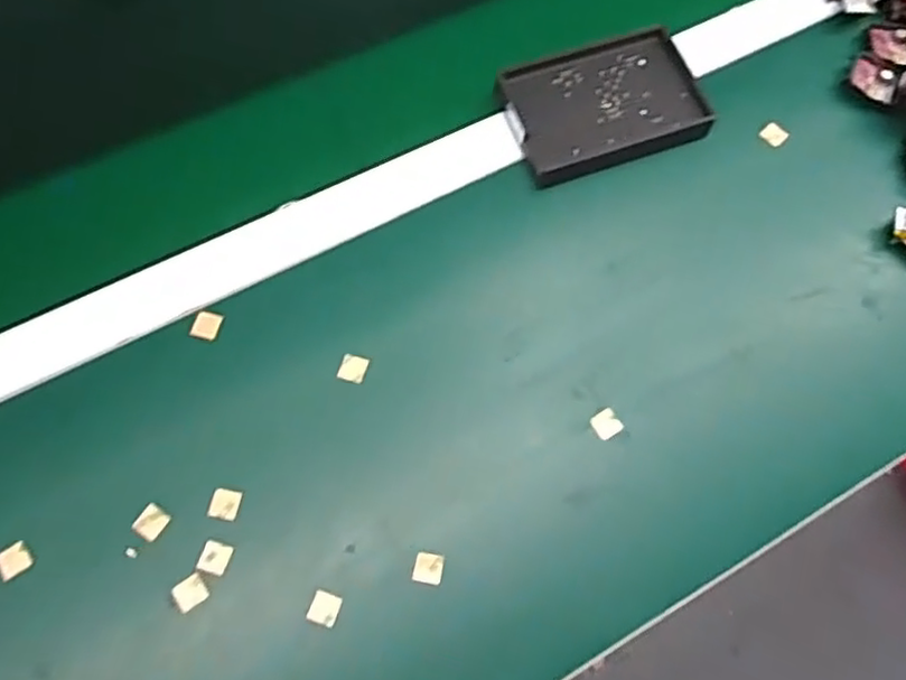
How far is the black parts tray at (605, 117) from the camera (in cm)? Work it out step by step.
Opposite edges: (517, 131), (693, 76)
Real size ≈ 13.5 cm
Apparent size = √((693 - 517)² + (131 - 76)²) = 184 px
Focal length ≈ 740 px
Depth = focal length × real size / apparent size = 740 × 13.5 / 184 = 54.3 cm
